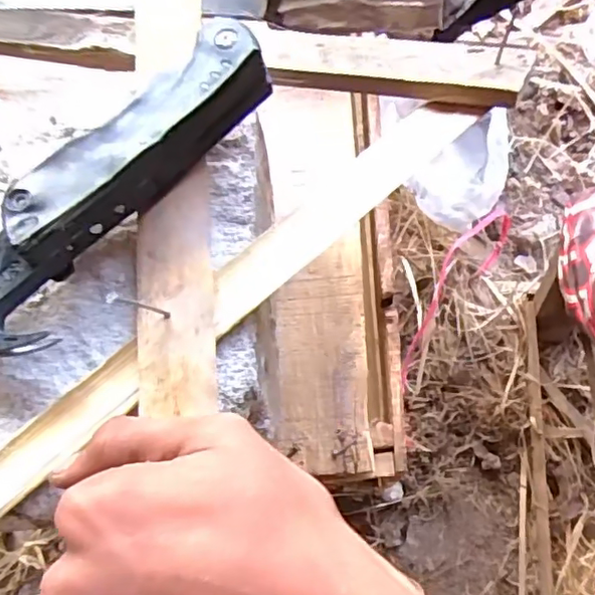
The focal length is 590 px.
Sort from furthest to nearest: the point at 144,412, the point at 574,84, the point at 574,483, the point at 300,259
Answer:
the point at 574,84 > the point at 574,483 > the point at 300,259 > the point at 144,412

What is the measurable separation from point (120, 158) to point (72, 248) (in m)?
0.038

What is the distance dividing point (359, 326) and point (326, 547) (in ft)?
0.558

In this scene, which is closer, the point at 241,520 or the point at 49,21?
the point at 241,520

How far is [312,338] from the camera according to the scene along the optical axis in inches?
12.99

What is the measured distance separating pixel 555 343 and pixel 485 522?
0.230m

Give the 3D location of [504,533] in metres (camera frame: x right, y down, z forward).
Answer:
(0.223, 0.255, 0.590)

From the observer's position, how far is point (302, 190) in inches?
14.62

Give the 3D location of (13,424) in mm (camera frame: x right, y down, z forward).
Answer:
(-107, 50, 236)

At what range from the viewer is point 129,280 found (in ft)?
0.830

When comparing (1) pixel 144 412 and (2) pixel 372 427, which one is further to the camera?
(2) pixel 372 427

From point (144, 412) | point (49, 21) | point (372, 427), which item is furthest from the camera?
point (49, 21)

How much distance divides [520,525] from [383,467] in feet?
1.229

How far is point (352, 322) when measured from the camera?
332 mm

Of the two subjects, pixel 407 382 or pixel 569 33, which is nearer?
pixel 407 382

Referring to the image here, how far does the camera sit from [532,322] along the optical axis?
2.053 ft

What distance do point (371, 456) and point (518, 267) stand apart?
47.0cm

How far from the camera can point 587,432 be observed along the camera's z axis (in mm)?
596

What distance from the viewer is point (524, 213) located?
0.718m

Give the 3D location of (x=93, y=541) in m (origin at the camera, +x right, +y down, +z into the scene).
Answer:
(-0.056, 0.069, 0.166)

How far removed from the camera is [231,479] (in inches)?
7.04

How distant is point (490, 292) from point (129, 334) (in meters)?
0.519

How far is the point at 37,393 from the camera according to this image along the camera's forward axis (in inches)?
9.44
